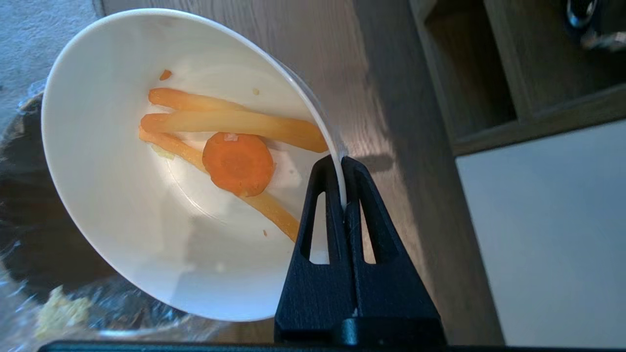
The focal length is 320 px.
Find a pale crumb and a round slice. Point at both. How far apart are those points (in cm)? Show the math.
Pale crumb: at (162, 152), depth: about 15.6 cm
Round slice: at (237, 162), depth: about 13.8 cm
Gap across the image: about 4.3 cm
Depth gap = 15.6 - 13.8 = 1.8 cm
Straight-line distance = sqrt(gap across the image^2 + depth gap^2) = sqrt(4.3^2 + 1.8^2) = 4.7 cm
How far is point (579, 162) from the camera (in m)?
0.235
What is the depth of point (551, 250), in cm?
28.9
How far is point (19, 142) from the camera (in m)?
0.226
